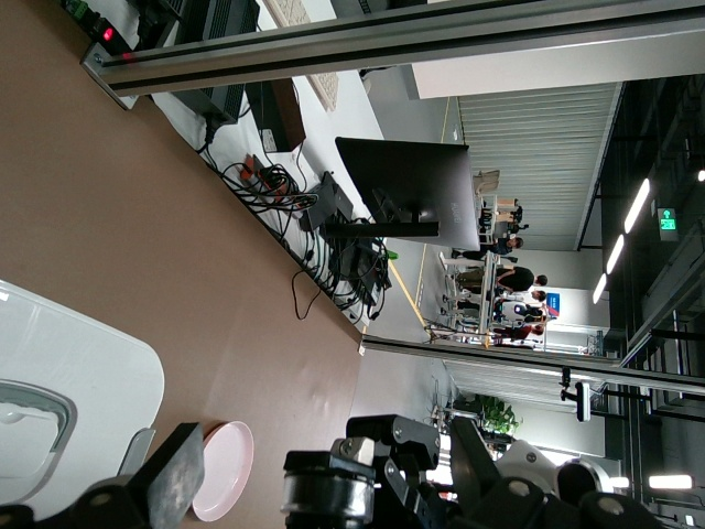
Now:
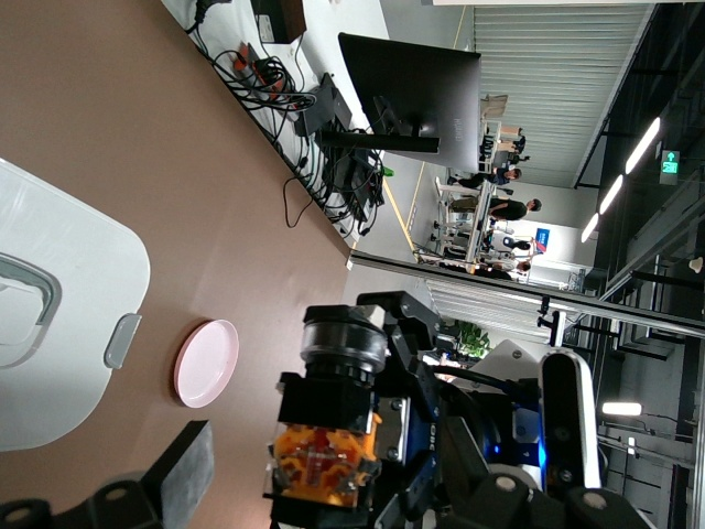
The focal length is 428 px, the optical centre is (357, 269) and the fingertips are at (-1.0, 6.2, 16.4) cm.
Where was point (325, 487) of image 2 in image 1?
out of view
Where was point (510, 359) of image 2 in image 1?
[524, 464]
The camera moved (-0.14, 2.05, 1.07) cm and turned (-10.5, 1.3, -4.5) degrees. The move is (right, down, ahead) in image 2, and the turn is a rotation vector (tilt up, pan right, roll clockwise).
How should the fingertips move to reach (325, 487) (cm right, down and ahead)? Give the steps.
Match in image 1: out of view, so can't triangulate
Estimated depth ~ 14.8 cm
Right of the camera = (x - centre x) * depth / focal length = (325 - 357) * 14.8 / 428 = -1.1 cm
Down from the camera = (y - centre y) * depth / focal length = (487 - 269) * 14.8 / 428 = 7.5 cm
From the fingertips = (right, down, depth) - fingertips = (-1.1, 7.5, 14.8) - (-1.0, 6.2, 16.4) = (-0.1, 1.3, -1.6) cm
Between the fingers? maybe
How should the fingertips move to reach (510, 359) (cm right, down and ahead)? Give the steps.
Match in image 1: (524, 464)
Lens distortion: small
Without the rotation = (524, 464) rotated by (10.5, -1.3, 4.5) degrees = (491, 386)
Parallax in y = 386 - 359 = 27 px
Pixels from centre = 386 - 269 = 117 px
Depth = (focal length * move down - pixels from centre * move ahead) / parallax = (428 * 2.05 - 117 * 1.07) / 27 = (877.4 - 125.19) / 27 = 752.21 / 27 = 27.9 cm
Right of the camera = (x - centre x) * depth / focal length = (510 - 357) * 27.9 / 428 = 10.0 cm
Down from the camera = (y - centre y) * depth / focal length = (359 - 269) * 27.9 / 428 = 5.9 cm
From the fingertips = (right, down, depth) - fingertips = (10.0, 5.9, 27.9) - (-1.0, 6.2, 16.4) = (11.0, -0.3, 11.5) cm
Between the fingers? no
